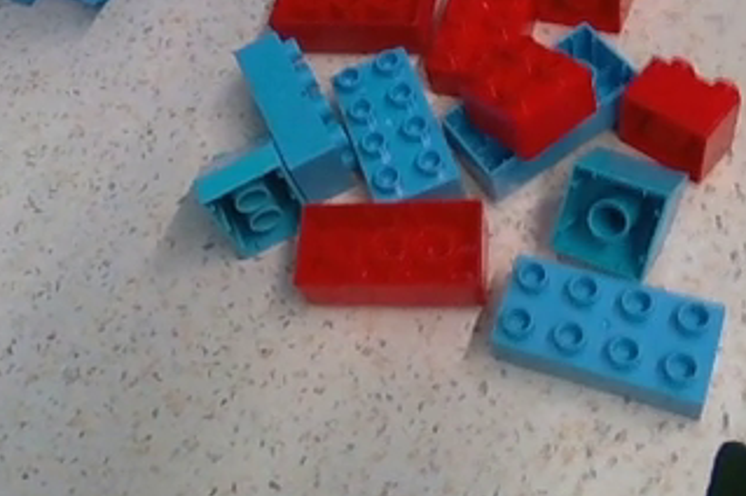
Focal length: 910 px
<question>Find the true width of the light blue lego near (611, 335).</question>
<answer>34 millimetres</answer>
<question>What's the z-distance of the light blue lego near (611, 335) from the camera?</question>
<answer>276 millimetres</answer>
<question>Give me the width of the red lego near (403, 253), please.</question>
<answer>35 millimetres</answer>
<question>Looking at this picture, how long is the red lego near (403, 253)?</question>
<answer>65 millimetres</answer>
